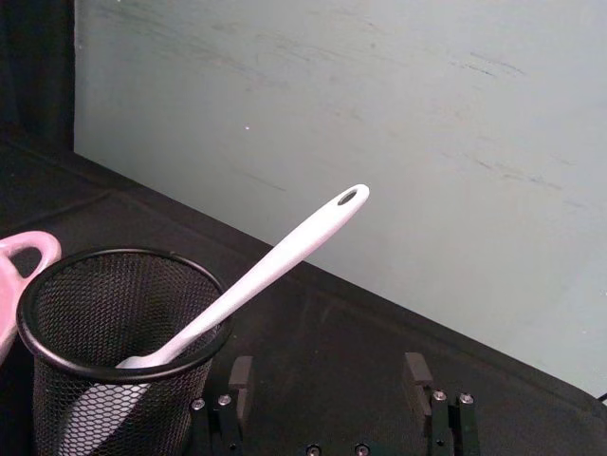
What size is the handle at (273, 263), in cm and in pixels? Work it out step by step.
Actual span ≈ 13.4 cm
Endpoints: (154, 359), (368, 188)
Span in the image = √((368 - 154)² + (359 - 188)²) = 274 px
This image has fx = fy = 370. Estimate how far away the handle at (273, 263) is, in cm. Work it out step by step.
Depth = focal length · actual span / span in the image = 370 · 13.4 / 274 = 18.1 cm
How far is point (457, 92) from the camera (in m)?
0.605
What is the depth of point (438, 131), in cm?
63.6
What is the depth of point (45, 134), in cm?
81.7
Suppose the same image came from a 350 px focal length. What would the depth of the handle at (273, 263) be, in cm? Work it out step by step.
Depth = focal length · actual span / span in the image = 350 · 13.4 / 274 = 17.1 cm
